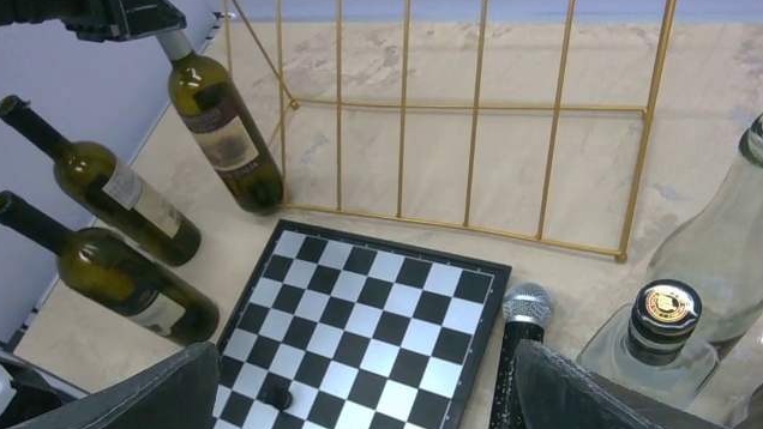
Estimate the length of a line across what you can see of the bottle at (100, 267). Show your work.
Actual size ≈ 6.8 cm
Opposite edges: (83, 294), (120, 238)
Apparent size = sqrt((120 - 83)^2 + (294 - 238)^2) = 67 px
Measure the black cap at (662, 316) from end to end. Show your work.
Actual size ≈ 3.1 cm
Opposite edges: (651, 340), (680, 282)
Apparent size = sqrt((680 - 651)^2 + (340 - 282)^2) = 65 px
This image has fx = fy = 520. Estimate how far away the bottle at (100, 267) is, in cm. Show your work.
Depth = focal length * actual size / apparent size = 520 * 6.8 / 67 = 52.8 cm
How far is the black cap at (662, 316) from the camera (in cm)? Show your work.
Depth = focal length * actual size / apparent size = 520 * 3.1 / 65 = 24.8 cm
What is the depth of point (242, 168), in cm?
65.3
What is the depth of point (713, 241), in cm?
32.3
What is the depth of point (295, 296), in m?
0.638
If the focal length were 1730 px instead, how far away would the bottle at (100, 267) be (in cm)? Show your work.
Depth = focal length * actual size / apparent size = 1730 * 6.8 / 67 = 175.6 cm
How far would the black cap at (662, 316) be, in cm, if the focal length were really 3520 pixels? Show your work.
Depth = focal length * actual size / apparent size = 3520 * 3.1 / 65 = 167.9 cm
